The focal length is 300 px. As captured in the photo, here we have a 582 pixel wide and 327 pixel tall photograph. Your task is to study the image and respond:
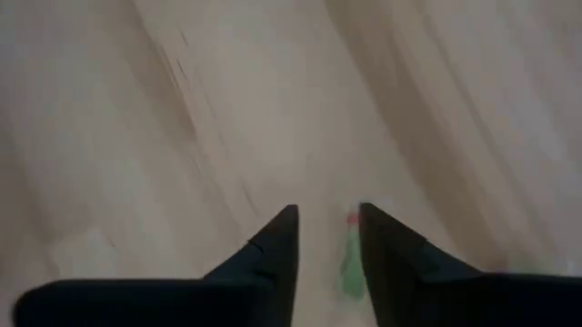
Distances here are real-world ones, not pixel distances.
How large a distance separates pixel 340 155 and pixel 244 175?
63mm

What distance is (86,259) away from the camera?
0.674 ft

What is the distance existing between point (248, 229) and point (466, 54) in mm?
171

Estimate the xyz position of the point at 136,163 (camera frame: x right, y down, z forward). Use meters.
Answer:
(-0.107, -0.002, 0.201)

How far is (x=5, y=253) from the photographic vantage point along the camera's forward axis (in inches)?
8.40

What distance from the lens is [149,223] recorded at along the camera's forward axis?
0.656 feet

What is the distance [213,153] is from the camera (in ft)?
0.64

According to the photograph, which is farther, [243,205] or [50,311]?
[243,205]

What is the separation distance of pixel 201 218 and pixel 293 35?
0.13 metres

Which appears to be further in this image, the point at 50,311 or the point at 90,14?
the point at 90,14

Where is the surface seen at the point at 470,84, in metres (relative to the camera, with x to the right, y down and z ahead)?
(0.105, -0.049, 0.175)

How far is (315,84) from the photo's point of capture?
18.6 centimetres

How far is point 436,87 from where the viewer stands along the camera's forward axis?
0.18m

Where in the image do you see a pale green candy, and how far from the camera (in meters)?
[351,263], 0.183 meters

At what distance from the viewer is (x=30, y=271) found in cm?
21.1

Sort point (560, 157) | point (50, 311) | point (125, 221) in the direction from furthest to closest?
point (125, 221) > point (560, 157) > point (50, 311)

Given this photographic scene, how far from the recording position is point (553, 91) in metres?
0.17

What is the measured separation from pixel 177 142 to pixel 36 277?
14.4cm
